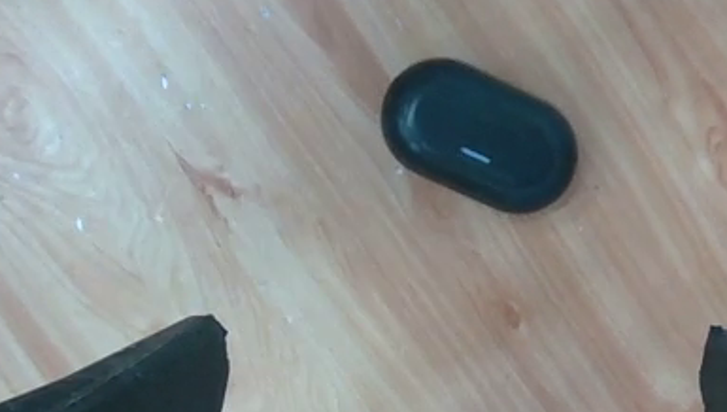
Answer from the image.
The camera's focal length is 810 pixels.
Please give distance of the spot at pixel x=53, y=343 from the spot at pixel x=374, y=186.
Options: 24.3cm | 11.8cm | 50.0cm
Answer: 11.8cm
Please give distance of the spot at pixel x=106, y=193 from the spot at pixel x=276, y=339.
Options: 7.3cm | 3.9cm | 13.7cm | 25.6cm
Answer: 7.3cm
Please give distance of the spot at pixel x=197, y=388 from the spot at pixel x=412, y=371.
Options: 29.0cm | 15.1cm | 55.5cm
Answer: 15.1cm
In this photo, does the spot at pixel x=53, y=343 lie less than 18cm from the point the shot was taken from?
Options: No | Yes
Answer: No
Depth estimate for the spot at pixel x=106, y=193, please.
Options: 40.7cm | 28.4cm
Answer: 28.4cm
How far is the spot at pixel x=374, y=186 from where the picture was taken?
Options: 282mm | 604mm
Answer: 282mm
